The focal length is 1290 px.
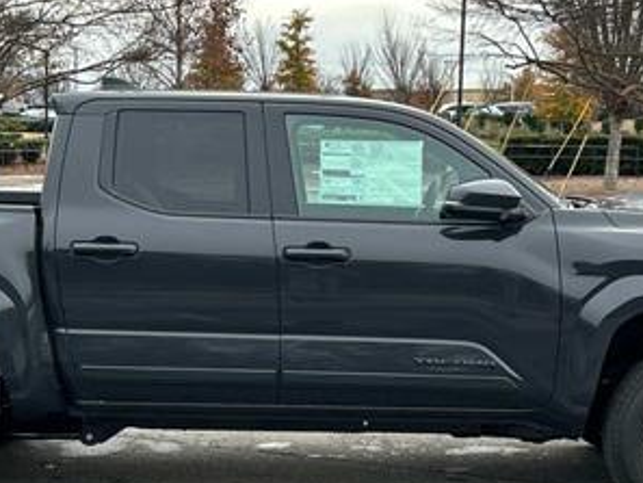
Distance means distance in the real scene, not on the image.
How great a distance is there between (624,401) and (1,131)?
135 feet

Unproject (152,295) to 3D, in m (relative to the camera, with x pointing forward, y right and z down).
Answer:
(5.43, -0.71, 0.23)

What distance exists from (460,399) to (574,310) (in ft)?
1.99

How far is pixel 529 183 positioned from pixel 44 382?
2237 mm

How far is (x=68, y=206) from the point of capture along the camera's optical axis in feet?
18.0

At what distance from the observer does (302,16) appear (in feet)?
167

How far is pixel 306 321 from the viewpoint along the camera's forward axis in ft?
17.8

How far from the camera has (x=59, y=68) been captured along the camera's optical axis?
658 inches

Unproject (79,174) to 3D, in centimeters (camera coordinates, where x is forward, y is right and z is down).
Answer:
(554, -104, -29)

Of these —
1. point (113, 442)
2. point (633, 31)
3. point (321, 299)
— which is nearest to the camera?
point (321, 299)

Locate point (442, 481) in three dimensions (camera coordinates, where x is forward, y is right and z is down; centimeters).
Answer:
(636, 60, 119)

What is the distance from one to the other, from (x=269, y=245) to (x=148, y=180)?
2.00 ft

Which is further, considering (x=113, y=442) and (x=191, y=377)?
(x=113, y=442)

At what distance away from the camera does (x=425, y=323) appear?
5.41 m

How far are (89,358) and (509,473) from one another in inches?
92.2

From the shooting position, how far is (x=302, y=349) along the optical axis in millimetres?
5437

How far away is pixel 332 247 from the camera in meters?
5.42

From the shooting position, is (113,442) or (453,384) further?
(113,442)

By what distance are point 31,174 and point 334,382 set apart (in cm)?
3434

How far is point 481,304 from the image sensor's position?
17.7 feet

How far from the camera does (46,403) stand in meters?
5.51

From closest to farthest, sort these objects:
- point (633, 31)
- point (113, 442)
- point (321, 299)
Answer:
point (321, 299)
point (113, 442)
point (633, 31)
